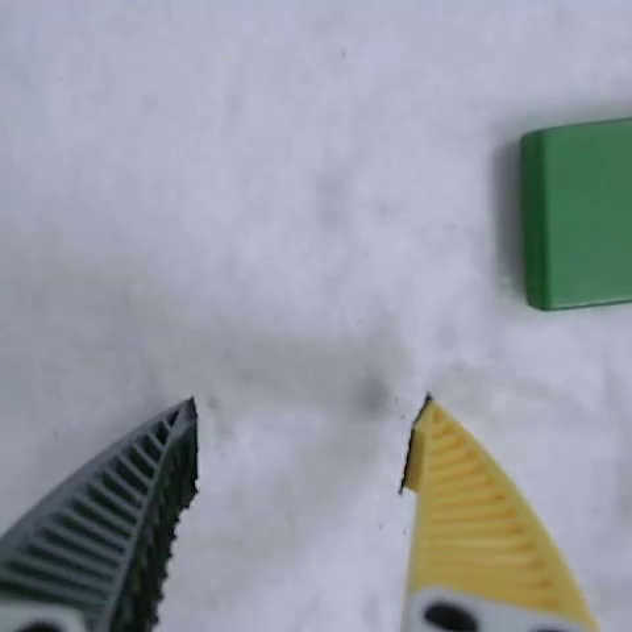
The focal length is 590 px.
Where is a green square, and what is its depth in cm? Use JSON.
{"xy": [587, 215], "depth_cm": 11.5}
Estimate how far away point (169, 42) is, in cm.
12.1
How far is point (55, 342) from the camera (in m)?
0.133
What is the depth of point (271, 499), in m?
0.138
